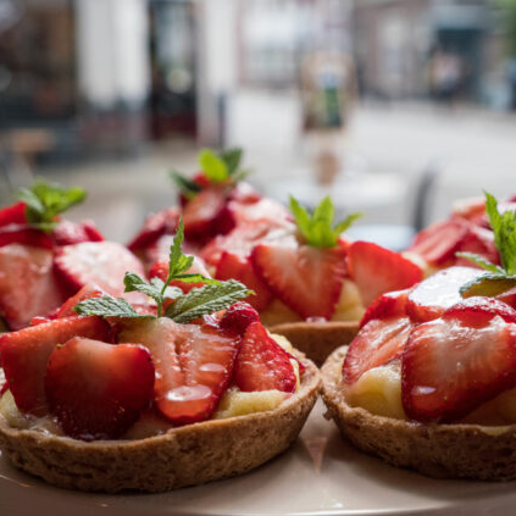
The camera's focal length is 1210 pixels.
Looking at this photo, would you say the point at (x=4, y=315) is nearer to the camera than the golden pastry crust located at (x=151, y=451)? Nope.
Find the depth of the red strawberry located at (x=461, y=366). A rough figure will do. 325mm.
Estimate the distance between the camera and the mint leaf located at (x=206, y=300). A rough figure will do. 345mm.
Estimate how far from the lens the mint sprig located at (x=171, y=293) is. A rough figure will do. 350mm.
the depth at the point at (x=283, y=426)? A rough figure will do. 342mm.
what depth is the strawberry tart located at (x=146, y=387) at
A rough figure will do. 326mm.
